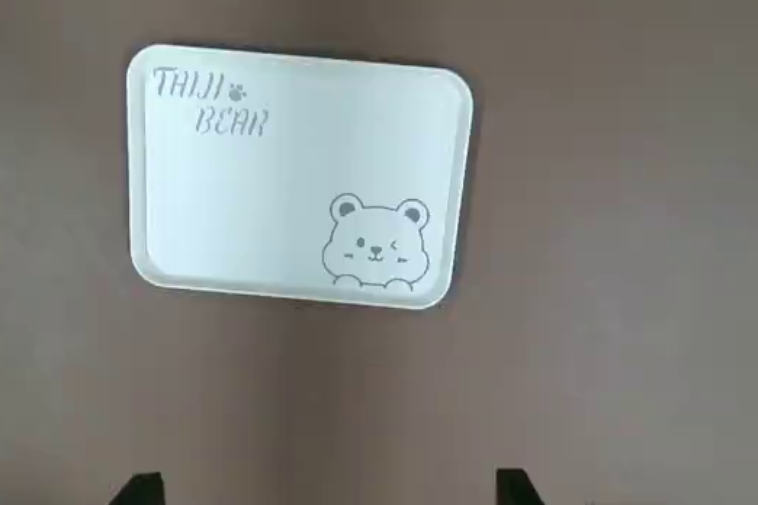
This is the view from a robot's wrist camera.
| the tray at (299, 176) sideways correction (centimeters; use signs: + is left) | 5.5 |
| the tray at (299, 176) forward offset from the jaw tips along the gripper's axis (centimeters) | 38.4 |
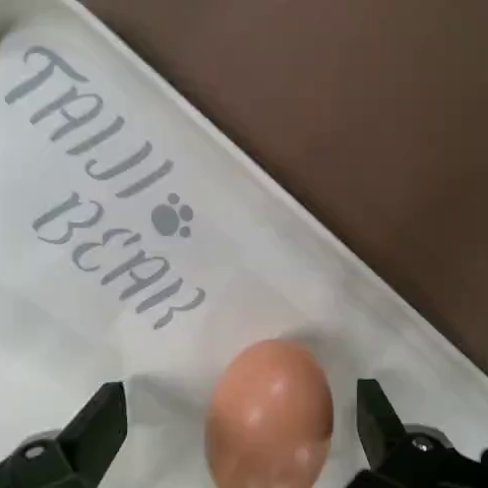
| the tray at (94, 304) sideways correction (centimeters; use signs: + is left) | 5.7 |
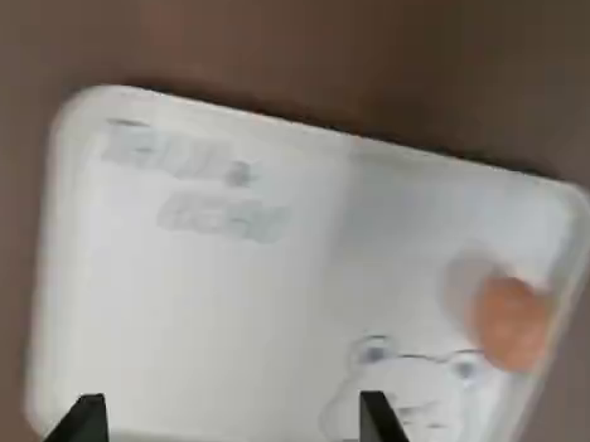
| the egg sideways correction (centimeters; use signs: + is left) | -14.8 |
